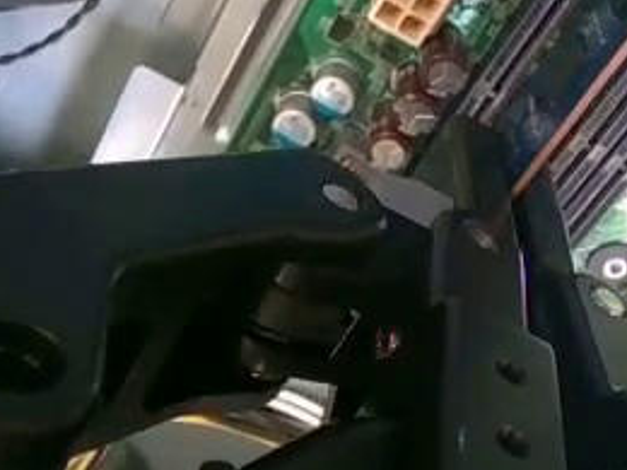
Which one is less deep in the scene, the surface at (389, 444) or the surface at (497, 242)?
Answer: the surface at (389, 444)
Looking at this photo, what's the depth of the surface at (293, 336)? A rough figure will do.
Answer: 0.11 m
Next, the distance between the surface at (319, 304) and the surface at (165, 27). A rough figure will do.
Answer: 0.10 m
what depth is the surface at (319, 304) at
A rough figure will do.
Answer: 0.11 m
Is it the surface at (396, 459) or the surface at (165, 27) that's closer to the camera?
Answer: the surface at (396, 459)
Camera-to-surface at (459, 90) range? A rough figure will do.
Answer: 0.16 m
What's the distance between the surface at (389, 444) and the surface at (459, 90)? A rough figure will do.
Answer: 0.09 m
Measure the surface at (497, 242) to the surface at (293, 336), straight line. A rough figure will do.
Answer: 0.03 m
